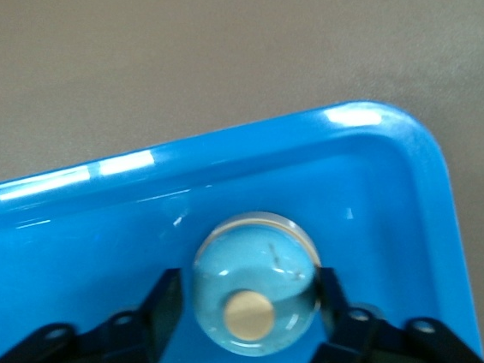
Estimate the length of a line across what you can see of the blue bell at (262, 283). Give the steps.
Actual size ≈ 5.4 cm
Endpoints: (193, 285), (316, 283)
Size in the image = √((316 − 193)² + (285 − 283)²) = 123 px
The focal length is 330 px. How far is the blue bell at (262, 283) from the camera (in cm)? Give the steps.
Depth = focal length × actual size ÷ size in the image = 330 × 5.4 ÷ 123 = 14.5 cm
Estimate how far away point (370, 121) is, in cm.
13.7
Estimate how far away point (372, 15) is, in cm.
16.6
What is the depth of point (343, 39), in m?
0.168
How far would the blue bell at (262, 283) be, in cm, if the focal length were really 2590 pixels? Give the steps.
Depth = focal length × actual size ÷ size in the image = 2590 × 5.4 ÷ 123 = 113.7 cm
